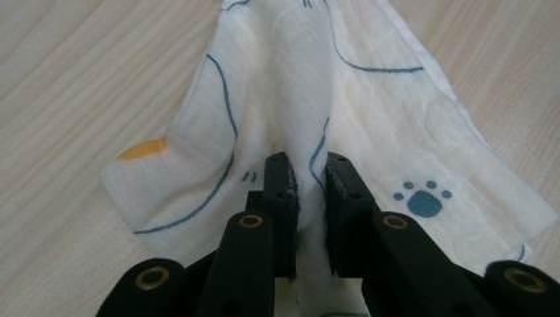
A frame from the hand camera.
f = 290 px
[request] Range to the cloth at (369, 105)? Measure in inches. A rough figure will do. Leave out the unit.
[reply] 4
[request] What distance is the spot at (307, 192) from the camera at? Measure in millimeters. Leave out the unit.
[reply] 81
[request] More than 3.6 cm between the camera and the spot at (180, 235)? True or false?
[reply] True
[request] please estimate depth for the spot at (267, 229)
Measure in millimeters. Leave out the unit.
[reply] 67
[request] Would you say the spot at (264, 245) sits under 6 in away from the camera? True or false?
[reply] True
